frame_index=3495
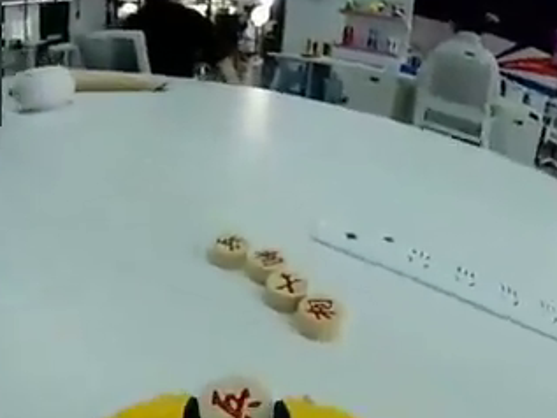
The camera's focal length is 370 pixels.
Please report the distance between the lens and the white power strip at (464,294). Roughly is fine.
Roughly 257 millimeters.

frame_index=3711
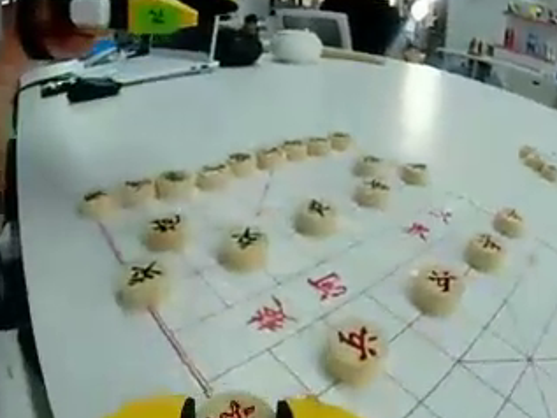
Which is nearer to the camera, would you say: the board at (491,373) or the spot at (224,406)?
The spot at (224,406).

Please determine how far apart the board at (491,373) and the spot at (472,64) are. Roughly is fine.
Roughly 4038 millimeters.

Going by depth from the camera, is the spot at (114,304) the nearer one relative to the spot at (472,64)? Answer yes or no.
Yes.

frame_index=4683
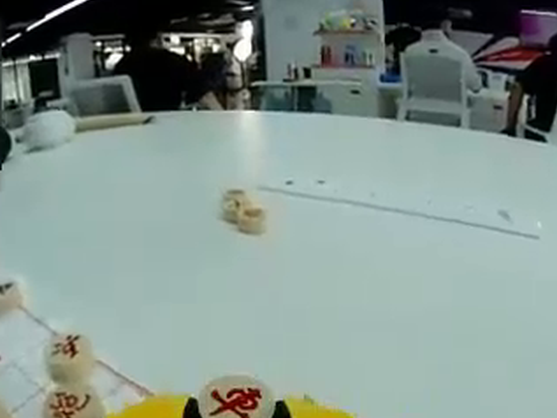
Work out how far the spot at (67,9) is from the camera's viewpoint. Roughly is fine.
Roughly 4295 millimeters.

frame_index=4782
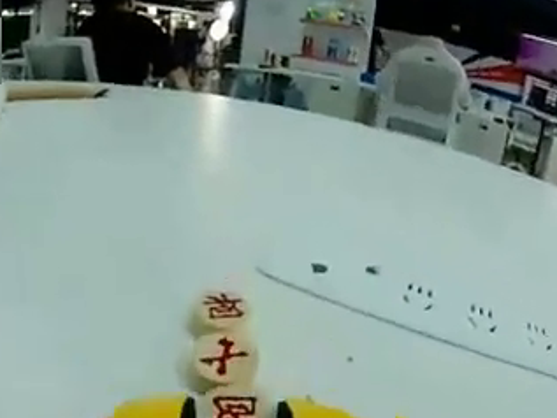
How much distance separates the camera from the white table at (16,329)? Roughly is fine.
Roughly 130 millimeters.

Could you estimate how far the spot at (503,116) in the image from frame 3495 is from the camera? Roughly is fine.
Roughly 2174 millimeters.

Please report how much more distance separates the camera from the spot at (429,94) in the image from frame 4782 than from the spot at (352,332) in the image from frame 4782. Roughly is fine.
Roughly 1903 millimeters.

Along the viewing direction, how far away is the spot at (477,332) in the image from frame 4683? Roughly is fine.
Roughly 177 millimeters.

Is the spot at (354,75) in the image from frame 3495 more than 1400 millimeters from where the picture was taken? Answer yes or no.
Yes.

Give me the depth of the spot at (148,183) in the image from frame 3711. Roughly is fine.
Roughly 258 millimeters.

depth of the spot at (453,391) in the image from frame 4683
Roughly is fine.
Roughly 142 millimeters.

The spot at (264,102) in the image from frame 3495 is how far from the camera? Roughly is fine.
Roughly 787 millimeters.

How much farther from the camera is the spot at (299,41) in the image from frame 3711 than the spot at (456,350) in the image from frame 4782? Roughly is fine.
724 millimeters.

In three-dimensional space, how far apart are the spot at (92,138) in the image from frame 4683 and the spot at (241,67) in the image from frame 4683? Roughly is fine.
Roughly 4518 millimeters.

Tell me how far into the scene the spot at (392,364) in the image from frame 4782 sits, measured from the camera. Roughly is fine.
Roughly 155 millimeters.

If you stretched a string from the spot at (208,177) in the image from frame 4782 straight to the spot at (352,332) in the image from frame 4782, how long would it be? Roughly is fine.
Roughly 208 millimeters.

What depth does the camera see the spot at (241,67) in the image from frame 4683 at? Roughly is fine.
Roughly 4946 millimeters.

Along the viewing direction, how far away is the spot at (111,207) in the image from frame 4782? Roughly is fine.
Roughly 251 millimeters.

